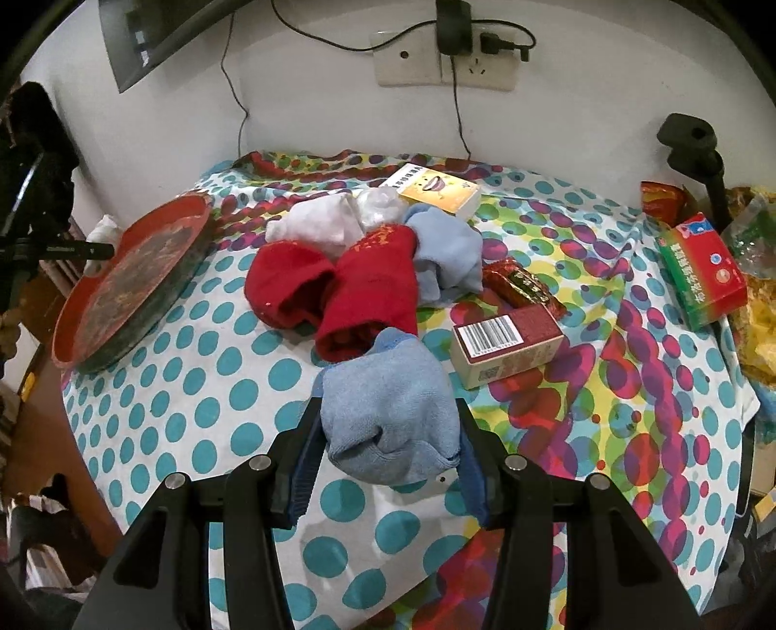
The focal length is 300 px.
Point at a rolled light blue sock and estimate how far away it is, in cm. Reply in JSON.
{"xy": [388, 412], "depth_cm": 9.5}
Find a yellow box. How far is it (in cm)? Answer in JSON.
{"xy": [437, 192], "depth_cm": 24.8}
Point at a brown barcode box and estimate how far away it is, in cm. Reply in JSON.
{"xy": [505, 344], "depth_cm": 15.1}
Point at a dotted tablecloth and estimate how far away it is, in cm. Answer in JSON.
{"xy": [204, 388], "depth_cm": 19.2}
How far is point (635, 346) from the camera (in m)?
0.165
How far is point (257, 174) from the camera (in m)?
0.426
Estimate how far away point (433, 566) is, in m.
0.101
